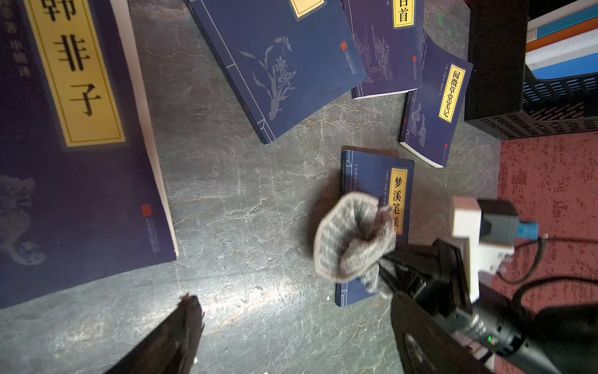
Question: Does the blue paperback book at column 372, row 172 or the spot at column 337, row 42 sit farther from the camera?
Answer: The blue paperback book at column 372, row 172

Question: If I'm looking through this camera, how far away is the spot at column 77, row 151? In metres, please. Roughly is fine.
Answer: 0.12 metres

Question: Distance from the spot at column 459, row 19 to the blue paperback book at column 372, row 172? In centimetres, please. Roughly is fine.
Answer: 42 centimetres

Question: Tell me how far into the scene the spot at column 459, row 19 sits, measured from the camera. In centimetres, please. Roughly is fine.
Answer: 44 centimetres

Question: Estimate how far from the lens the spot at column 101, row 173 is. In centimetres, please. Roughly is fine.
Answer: 12 centimetres

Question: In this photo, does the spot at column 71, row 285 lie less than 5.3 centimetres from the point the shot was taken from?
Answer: No

